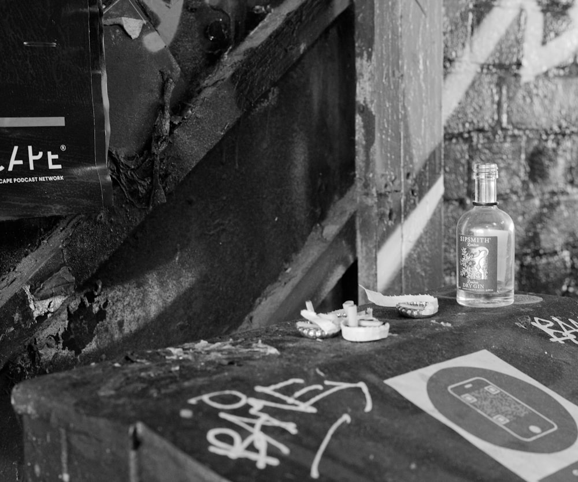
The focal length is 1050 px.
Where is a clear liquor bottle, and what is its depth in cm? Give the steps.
Position in the image: (485, 247)
Edges: (484, 306), (485, 164)
Size in pixels = sqrt((485 - 484)^2 + (306 - 164)^2) = 142 px
True size ≈ 10.5 cm
Distance = focal length * true size / size in pixels = 1050 * 10.5 / 142 = 77.6 cm
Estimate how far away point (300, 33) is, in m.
0.933
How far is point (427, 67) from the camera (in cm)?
100.8
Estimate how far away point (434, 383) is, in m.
0.669
